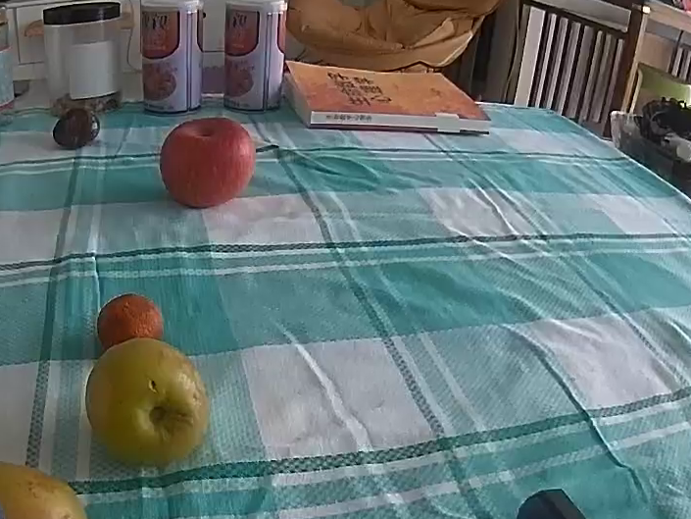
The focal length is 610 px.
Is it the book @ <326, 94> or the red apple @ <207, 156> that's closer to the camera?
the red apple

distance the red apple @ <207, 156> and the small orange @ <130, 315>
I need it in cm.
16.1 cm

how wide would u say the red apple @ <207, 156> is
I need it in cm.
6.6 cm

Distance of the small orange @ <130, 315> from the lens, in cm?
28.3 cm

